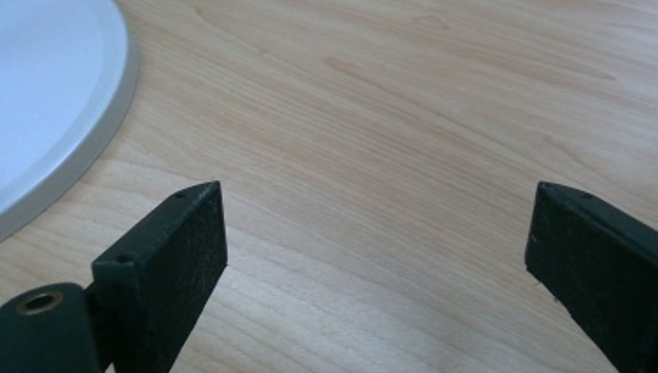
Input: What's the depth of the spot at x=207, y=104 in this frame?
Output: 19.1 centimetres
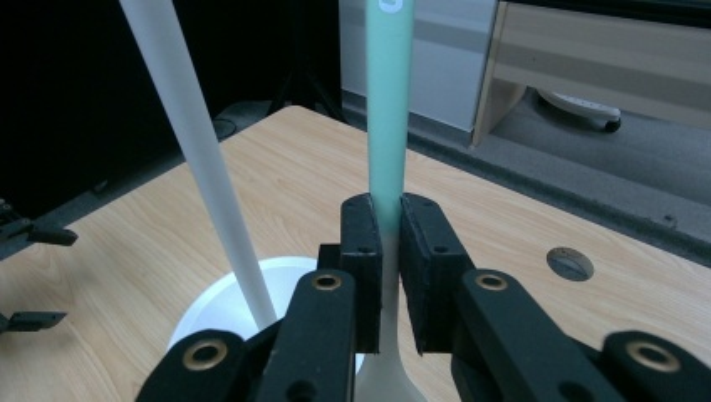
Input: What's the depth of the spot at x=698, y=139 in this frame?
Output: 156.4 centimetres
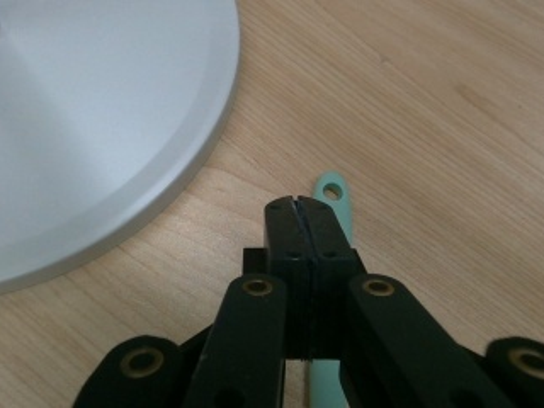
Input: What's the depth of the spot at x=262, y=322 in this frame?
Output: 6.1 centimetres
